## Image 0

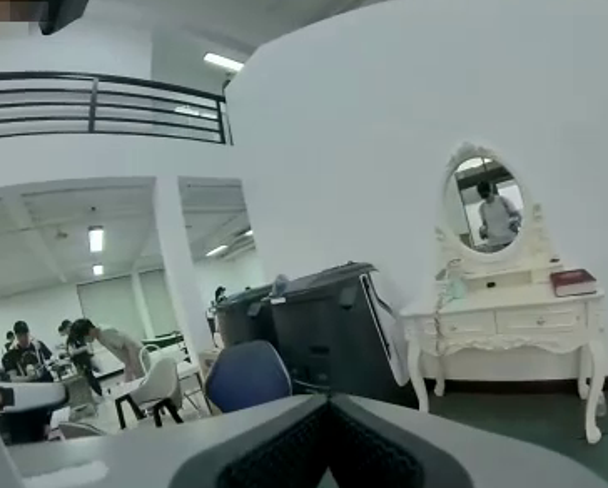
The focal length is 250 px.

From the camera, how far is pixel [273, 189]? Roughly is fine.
8 feet
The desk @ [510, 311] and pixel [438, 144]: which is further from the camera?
pixel [438, 144]
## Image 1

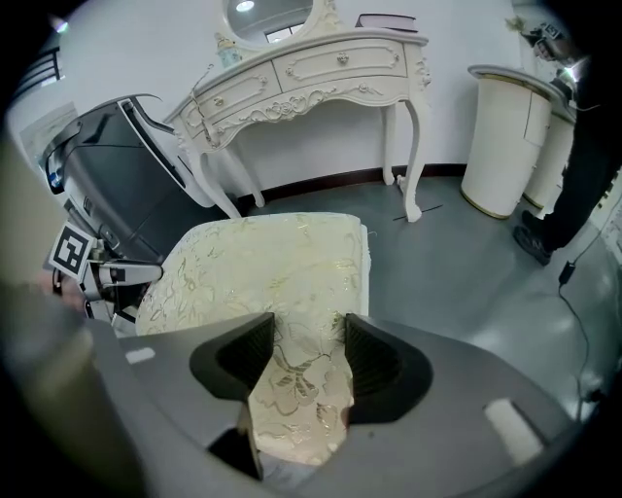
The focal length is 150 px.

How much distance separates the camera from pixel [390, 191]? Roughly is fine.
3 feet
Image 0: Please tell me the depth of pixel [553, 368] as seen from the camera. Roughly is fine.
3 feet
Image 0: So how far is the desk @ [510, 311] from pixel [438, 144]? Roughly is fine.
4 feet
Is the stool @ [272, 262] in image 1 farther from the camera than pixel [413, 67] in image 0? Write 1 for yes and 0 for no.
0
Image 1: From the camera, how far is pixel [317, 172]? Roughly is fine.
3 feet
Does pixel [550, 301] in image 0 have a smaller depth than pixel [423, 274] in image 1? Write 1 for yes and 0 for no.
0
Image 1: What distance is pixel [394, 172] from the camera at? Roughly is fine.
3 feet
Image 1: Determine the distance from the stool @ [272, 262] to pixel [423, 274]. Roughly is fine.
2 feet
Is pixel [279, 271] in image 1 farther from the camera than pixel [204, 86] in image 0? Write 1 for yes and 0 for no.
0
